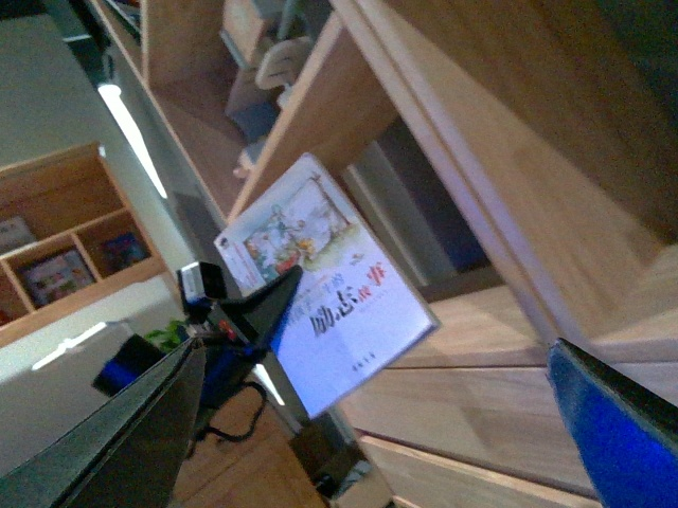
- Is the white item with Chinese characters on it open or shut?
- shut
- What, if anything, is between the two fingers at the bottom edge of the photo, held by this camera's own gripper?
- nothing, it's empty
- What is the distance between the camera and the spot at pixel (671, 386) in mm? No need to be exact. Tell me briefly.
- 280 mm.
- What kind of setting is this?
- a room with wooden shelves
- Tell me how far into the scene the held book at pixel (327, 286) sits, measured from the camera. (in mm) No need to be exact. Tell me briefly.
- About 374 mm.
